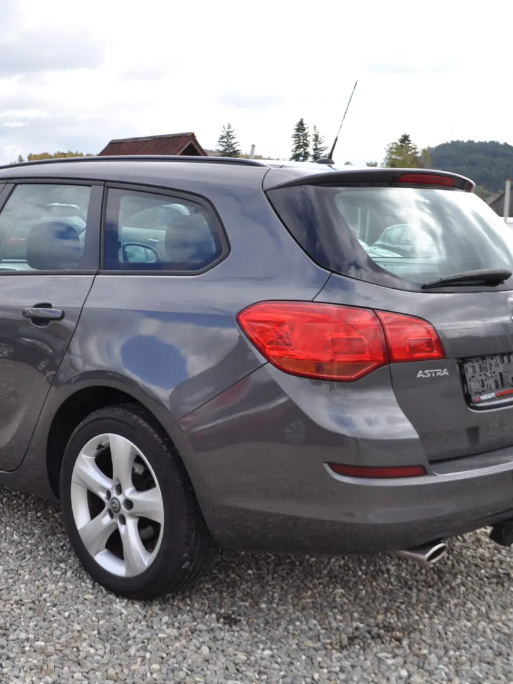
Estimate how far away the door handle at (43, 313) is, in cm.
337.3
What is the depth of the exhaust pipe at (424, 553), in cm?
285.0
